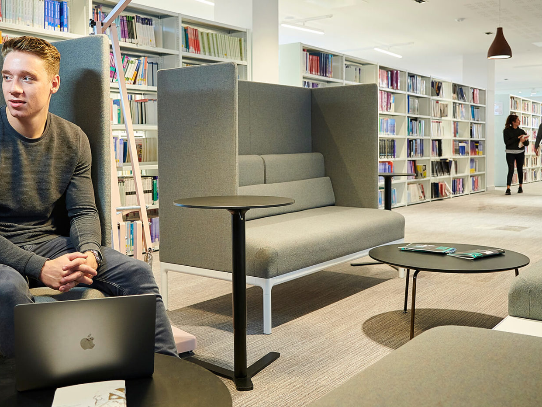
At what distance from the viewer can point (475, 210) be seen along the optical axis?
8201 millimetres

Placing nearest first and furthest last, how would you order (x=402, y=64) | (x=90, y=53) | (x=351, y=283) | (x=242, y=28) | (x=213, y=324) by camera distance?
(x=90, y=53), (x=213, y=324), (x=351, y=283), (x=242, y=28), (x=402, y=64)

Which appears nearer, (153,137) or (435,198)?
(153,137)

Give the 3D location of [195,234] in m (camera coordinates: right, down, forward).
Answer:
(-0.39, 0.16, 3.26)

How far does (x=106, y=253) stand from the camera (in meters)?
2.18

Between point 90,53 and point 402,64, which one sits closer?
point 90,53

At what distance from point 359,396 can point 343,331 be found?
181 centimetres

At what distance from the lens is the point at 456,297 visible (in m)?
3.65

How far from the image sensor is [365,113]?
4.37 m

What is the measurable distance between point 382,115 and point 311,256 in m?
5.87

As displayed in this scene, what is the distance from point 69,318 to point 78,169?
112 cm

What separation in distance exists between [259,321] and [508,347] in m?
1.81

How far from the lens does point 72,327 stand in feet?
4.07

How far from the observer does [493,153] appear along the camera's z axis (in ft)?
38.5

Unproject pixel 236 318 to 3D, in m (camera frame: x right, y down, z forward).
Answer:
(-0.13, 0.42, 2.30)

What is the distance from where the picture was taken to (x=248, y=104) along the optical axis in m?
4.15

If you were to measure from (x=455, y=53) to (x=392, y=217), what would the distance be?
32.9 feet

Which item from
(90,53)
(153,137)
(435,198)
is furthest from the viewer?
(435,198)

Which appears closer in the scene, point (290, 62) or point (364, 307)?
point (364, 307)

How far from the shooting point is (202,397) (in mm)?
1147

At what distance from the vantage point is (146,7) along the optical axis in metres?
5.17

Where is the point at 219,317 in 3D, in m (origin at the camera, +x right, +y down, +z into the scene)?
(-0.26, 0.58, 3.18)

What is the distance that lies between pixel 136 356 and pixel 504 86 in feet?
70.8
